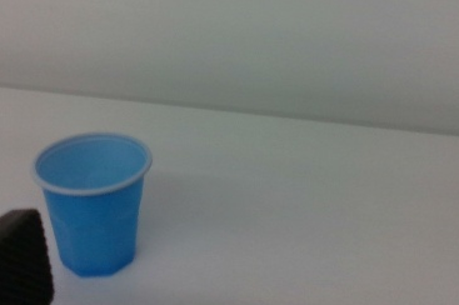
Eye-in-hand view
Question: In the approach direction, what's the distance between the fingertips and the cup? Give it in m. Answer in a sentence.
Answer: That'd be 0.247 m.

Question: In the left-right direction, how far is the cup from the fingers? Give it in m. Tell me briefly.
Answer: 0.115 m left, more or less.

